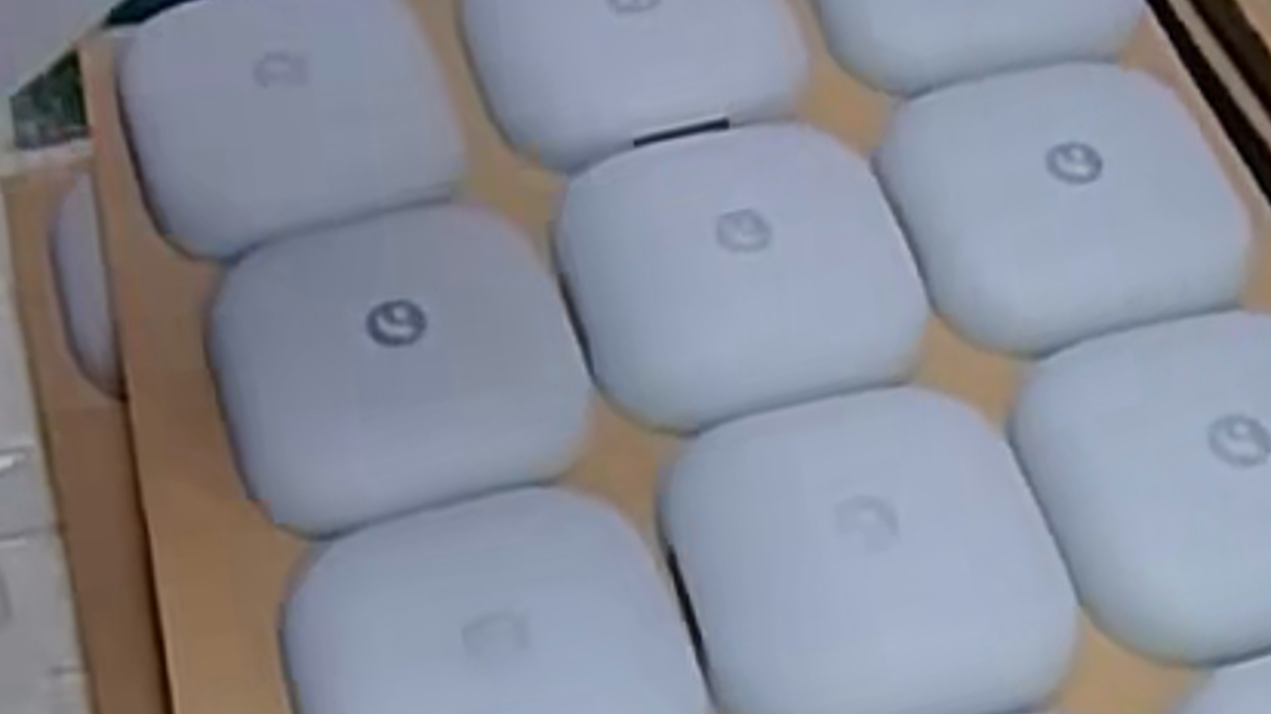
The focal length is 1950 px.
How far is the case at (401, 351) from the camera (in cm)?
35.6
